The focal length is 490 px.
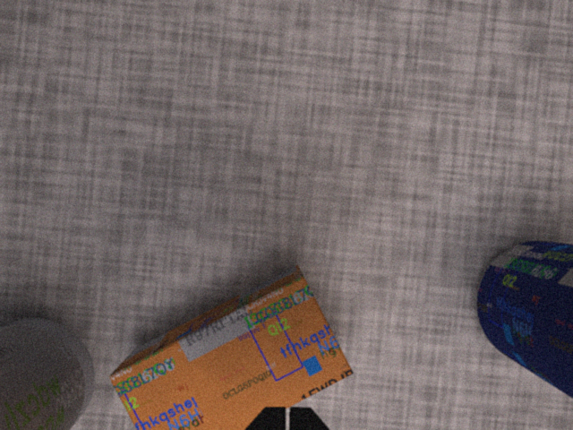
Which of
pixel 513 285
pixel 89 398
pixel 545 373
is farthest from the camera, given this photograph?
pixel 89 398

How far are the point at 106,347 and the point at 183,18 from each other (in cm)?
17.6

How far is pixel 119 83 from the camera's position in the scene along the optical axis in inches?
10.11

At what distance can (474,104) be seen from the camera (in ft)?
0.87

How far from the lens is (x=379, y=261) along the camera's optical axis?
26.4cm

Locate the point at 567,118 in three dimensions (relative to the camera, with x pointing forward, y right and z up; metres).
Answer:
(0.266, 0.151, 0.052)

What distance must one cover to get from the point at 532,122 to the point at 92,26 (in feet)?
0.78

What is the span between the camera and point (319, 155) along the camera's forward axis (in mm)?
262

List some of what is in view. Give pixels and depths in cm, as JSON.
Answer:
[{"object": "box", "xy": [234, 361], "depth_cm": 21.9}]

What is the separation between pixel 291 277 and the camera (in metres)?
0.23

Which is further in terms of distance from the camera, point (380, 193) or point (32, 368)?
point (380, 193)

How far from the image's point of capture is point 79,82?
0.840ft

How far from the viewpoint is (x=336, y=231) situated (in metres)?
0.26

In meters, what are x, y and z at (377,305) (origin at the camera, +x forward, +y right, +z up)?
(0.264, 0.049, -0.048)

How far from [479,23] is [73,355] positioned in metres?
0.27

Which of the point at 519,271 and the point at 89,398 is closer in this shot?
the point at 519,271

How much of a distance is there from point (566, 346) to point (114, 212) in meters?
0.21

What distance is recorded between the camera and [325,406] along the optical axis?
10.41 inches
